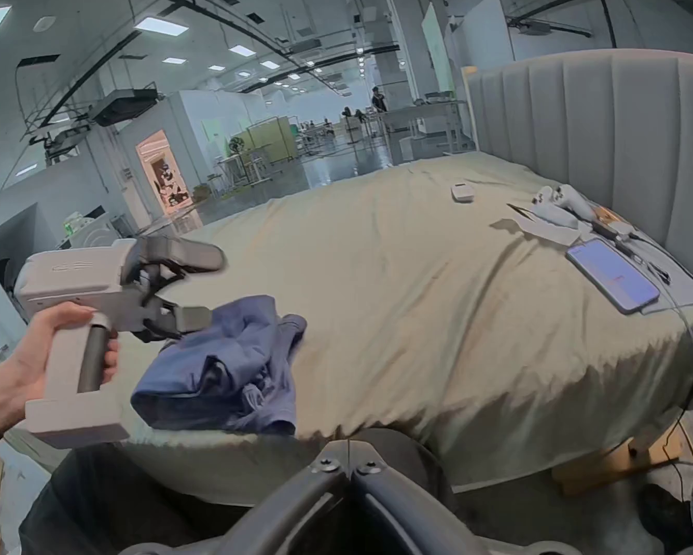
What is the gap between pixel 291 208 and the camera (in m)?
1.017

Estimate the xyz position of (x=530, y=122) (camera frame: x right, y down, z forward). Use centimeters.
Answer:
(52.0, -46.5, 67.4)

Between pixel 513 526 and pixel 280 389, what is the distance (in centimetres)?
59.0

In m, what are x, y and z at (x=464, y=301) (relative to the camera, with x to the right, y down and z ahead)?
(0.153, 0.029, 0.362)

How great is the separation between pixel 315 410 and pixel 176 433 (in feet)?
0.623

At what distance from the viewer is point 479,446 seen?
0.248 meters

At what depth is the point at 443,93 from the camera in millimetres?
3197

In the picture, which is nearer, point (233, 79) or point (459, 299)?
point (459, 299)

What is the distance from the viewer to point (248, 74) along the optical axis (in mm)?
6077

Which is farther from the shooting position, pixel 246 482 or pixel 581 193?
pixel 581 193

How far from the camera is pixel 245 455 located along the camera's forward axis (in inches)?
10.53

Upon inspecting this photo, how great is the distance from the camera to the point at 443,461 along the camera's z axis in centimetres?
25.6

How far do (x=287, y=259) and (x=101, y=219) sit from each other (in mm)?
3002

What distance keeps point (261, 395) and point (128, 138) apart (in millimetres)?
8953

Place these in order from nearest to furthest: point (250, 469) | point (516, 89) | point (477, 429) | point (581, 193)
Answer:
point (477, 429), point (250, 469), point (581, 193), point (516, 89)

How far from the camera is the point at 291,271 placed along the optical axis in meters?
0.578

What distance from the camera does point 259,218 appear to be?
1.045m

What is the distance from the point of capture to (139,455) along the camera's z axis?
0.300 meters

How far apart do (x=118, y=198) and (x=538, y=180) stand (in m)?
8.685

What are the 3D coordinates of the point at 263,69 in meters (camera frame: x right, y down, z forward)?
(-2.008, -5.194, 6.024)

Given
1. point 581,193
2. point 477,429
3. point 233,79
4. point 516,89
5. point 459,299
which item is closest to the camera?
point 477,429

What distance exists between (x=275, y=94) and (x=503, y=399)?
26.124 ft
